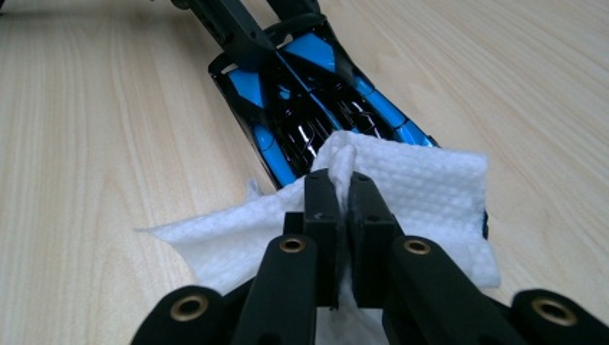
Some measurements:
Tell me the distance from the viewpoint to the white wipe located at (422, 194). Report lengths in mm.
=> around 93 mm
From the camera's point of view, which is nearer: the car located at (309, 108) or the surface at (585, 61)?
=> the car located at (309, 108)
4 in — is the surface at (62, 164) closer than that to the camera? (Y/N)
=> N
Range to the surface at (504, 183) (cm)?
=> around 15.1 cm
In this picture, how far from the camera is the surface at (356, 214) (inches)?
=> around 3.0 in
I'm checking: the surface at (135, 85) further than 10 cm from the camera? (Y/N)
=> Y
